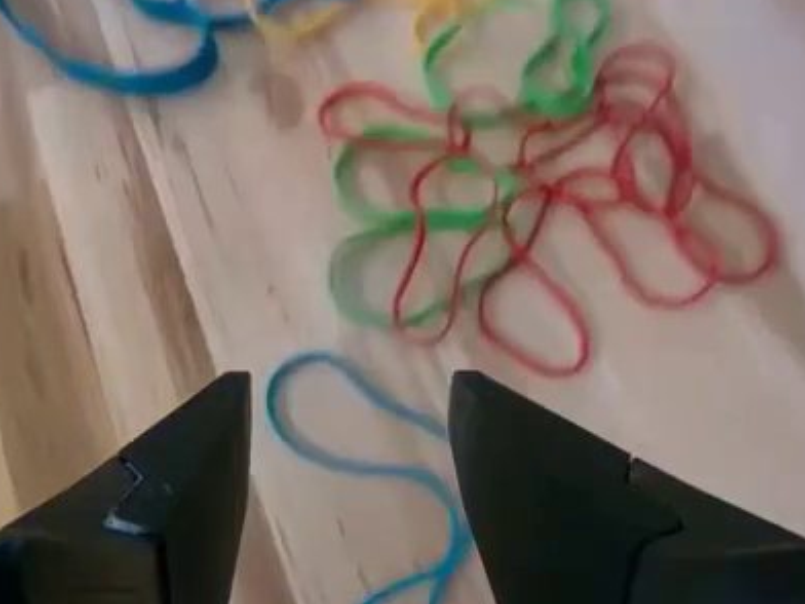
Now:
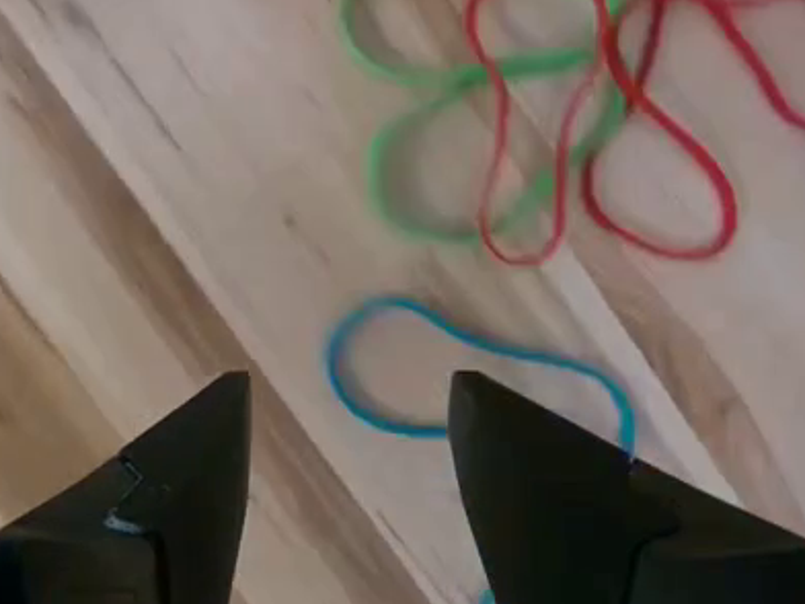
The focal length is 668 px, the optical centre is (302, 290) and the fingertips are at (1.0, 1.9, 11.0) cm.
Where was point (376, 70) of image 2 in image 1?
[348, 205]
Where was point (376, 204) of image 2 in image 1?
[330, 291]
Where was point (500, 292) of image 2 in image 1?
[405, 371]
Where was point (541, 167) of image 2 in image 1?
[447, 286]
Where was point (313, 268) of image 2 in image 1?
[278, 325]
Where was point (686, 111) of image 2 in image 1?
[559, 272]
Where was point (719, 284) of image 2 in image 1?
[574, 399]
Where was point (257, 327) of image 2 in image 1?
[228, 359]
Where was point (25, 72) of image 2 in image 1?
[138, 172]
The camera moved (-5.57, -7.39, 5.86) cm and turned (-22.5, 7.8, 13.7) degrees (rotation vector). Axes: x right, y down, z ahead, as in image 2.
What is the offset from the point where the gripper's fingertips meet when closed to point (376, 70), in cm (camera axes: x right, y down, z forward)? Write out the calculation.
Same point in image 1: (348, 205)
Lens distortion: small
With the camera's turn undone = (348, 205) rotated by (22.5, -7.8, -13.7) degrees = (197, -89)
Parallax in x = 197 - 376 = -179 px
Pixels from centre = 197 - 302 = -105 px
Depth = (focal length * move right - pixels from centre * move ahead) / parallax = (668 * (-5.57) - (-105) * 5.86) / (-179) = (-3720.76 - (-615.3)) / (-179) = -3105.46 / (-179) = 17.3 cm
Right of the camera = (x - centre x) * depth / focal length = (376 - 302) * 17.3 / 668 = 1.9 cm
Down from the camera = (y - centre y) * depth / focal length = (70 - 290) * 17.3 / 668 = -5.7 cm
From the fingertips = (right, down, depth) - fingertips = (1.9, -5.7, 17.3) - (1.0, 1.9, 11.0) = (0.9, -7.6, 6.3) cm
Would closing now pinch that exact spot? no
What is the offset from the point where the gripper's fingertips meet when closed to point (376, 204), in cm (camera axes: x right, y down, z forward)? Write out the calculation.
Same point in image 1: (330, 291)
Lens distortion: small
With the camera's turn undone = (330, 291) rotated by (22.5, -7.8, -13.7) degrees = (203, 20)
Parallax in y = 20 - 204 = -184 px
Pixels from centre = 20 - 290 = -270 px
Depth = (focal length * move down - pixels from centre * move ahead) / parallax = (668 * (-7.39) - (-270) * 5.86) / (-184) = (-4936.52 - (-1582.2)) / (-184) = -3354.32 / (-184) = 18.2 cm
Right of the camera = (x - centre x) * depth / focal length = (376 - 302) * 18.2 / 668 = 2.0 cm
Down from the camera = (y - centre y) * depth / focal length = (204 - 290) * 18.2 / 668 = -2.3 cm
From the fingertips = (right, down, depth) - fingertips = (2.0, -2.3, 18.2) - (1.0, 1.9, 11.0) = (1.0, -4.2, 7.2) cm
Would closing now pinch that exact spot? no
